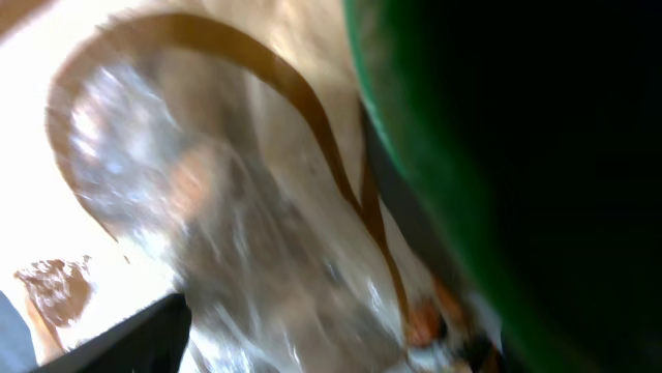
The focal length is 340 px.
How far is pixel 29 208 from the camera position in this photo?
97 millimetres

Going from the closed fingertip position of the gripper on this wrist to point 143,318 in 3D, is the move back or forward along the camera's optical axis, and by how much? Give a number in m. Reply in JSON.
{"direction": "back", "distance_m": 0.019}

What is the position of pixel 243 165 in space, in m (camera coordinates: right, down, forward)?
(-0.024, -0.006, 0.091)

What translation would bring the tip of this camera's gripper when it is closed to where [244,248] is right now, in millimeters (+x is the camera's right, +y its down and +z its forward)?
(-24, -16, 0)

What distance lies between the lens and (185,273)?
0.327 feet

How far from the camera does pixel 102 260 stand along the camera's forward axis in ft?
0.334

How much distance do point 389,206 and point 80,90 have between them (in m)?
0.090

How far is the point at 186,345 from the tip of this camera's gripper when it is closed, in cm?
4.3

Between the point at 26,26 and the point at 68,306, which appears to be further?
the point at 68,306

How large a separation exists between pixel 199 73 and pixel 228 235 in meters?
0.045

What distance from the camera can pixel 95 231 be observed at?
0.326 feet

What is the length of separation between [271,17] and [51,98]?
65 millimetres

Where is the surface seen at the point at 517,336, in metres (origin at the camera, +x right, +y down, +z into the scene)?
(0.042, 0.034, 0.076)

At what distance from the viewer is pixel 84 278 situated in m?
0.103

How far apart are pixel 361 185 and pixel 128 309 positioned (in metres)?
0.083

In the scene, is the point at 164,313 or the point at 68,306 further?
the point at 68,306

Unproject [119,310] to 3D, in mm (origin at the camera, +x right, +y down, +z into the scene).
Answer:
(-67, 39, 105)

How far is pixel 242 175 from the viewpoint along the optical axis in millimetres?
91

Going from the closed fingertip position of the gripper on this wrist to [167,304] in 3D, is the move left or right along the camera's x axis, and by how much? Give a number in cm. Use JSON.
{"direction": "left", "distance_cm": 4.1}

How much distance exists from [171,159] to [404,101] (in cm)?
6.6

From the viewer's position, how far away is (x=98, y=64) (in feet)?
0.294

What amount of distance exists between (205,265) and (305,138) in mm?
48

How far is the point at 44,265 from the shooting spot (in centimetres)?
10.2

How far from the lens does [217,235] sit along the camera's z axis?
0.096m
